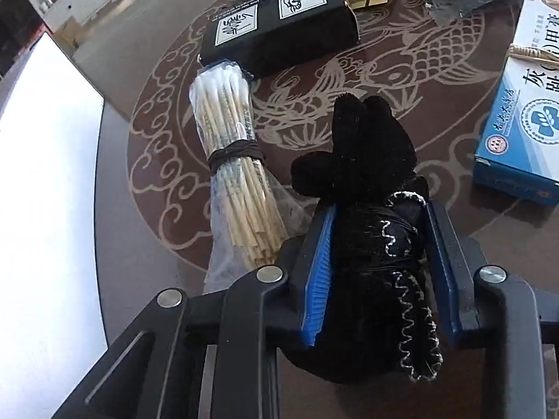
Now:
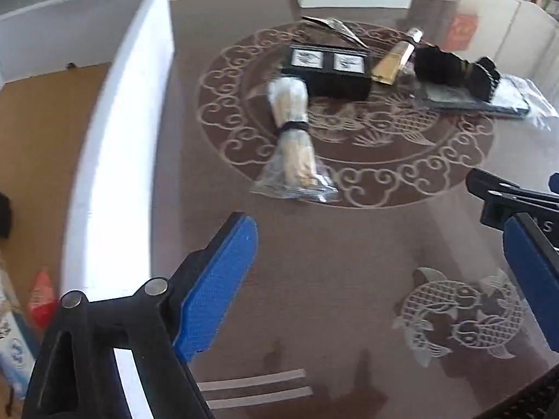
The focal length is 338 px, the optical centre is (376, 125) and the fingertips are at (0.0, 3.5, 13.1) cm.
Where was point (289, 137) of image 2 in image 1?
[222, 181]
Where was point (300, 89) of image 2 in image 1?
[226, 82]
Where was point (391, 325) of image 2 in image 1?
out of view
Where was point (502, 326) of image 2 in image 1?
out of view
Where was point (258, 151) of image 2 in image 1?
[205, 213]
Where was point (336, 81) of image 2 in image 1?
[297, 35]
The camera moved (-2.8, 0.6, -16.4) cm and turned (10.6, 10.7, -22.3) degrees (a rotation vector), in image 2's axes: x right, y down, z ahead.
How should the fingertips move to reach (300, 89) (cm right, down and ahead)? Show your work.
Same point in image 1: (226, 82)
Lens distortion: significant, but it mostly cancels in the depth
Corrected for the turn = (226, 82) rotated by (-10.6, -10.7, 22.3) degrees = (168, 72)
Parallax in x = 168 - 300 = -132 px
Pixels from centre = 168 - 376 = -208 px
Depth = (focal length * move right - pixels from centre * move ahead) / parallax = (338 * (-2.8) - (-208) * (-16.4)) / (-132) = (-946.4 - 3411.2) / (-132) = -4357.6 / (-132) = 33.0 cm
Right of the camera ~ -7.6 cm
Down from the camera ~ -3.6 cm
Offset = (right, down, depth) - fingertips = (-7.6, -3.6, 33.0) - (0.0, 3.5, 13.1) = (-7.6, -7.1, 19.9) cm
If I closed now, would that point be between the fingertips? no
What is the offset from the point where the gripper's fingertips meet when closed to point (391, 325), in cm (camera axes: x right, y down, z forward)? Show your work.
Same point in image 1: out of view, so can't triangulate
Depth by eye ~ 20.9 cm
Right of the camera ~ 1.1 cm
Down from the camera ~ 14.2 cm
Offset = (right, down, depth) - fingertips = (1.1, 14.2, 20.9) - (0.0, 3.5, 13.1) = (1.1, 10.7, 7.8) cm
If I closed now, would that point be between the fingertips? no
